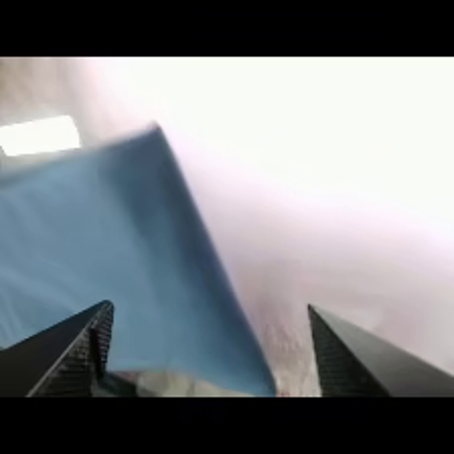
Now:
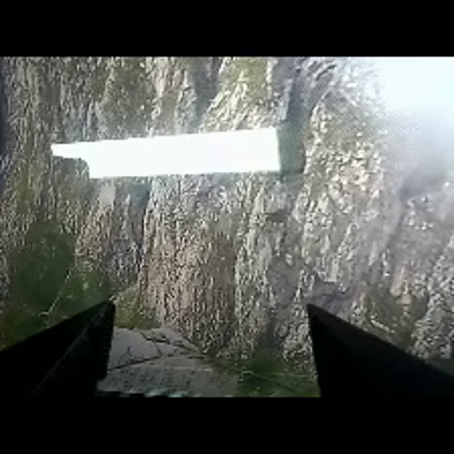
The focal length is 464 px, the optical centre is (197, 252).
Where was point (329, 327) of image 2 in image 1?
on the gripper
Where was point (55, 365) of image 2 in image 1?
on the gripper
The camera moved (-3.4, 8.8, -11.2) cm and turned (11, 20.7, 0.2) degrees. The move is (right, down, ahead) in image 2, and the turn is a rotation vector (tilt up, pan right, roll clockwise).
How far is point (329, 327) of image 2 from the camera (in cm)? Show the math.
Same point in image 1: it moves with the camera, so can't triangulate
Estimated depth: about 14.3 cm
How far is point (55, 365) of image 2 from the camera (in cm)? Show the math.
Same point in image 1: it moves with the camera, so can't triangulate
Estimated depth: about 11.9 cm
